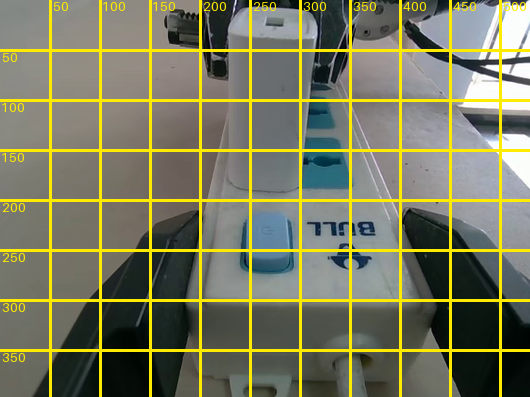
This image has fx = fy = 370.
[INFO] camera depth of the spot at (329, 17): 118 millimetres
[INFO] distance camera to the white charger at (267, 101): 98 millimetres
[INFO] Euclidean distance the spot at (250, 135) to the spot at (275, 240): 32 millimetres
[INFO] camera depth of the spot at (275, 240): 93 millimetres
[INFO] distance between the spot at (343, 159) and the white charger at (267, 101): 45 millimetres
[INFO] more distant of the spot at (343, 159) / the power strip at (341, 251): the spot at (343, 159)
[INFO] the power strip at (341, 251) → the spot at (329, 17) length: 76 millimetres
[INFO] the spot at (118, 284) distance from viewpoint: 68 millimetres
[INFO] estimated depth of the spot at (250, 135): 105 millimetres
